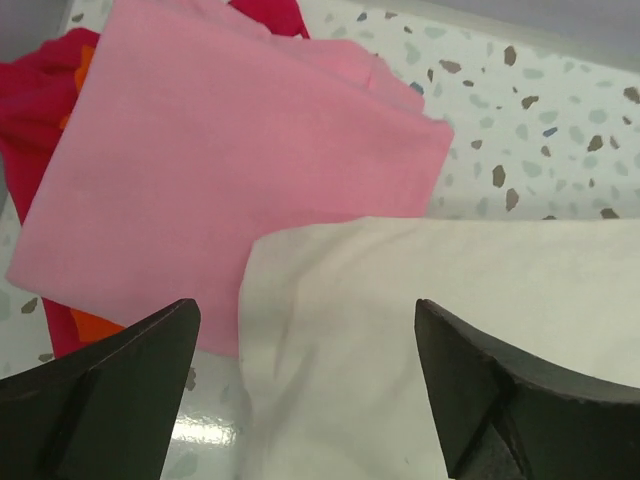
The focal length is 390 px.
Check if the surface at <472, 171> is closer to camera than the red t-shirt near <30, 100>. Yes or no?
No
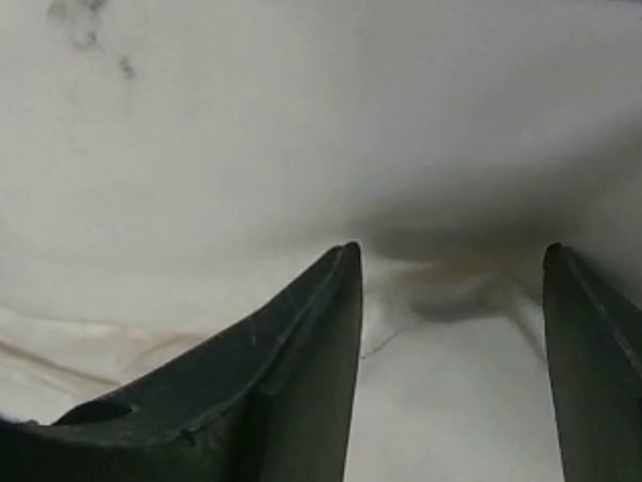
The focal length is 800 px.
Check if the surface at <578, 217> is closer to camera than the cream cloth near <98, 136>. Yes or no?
Yes
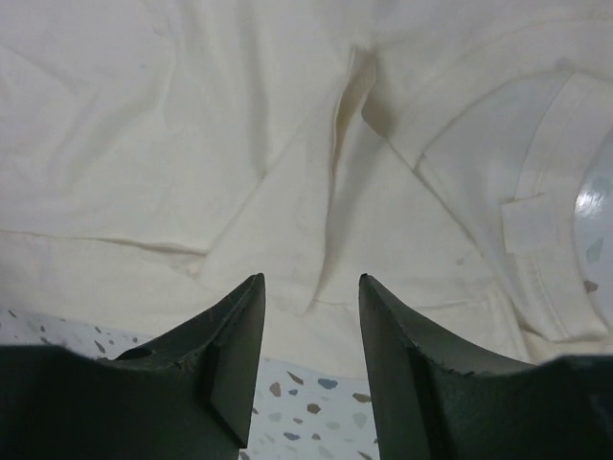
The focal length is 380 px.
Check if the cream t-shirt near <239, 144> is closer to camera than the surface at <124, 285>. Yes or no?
Yes
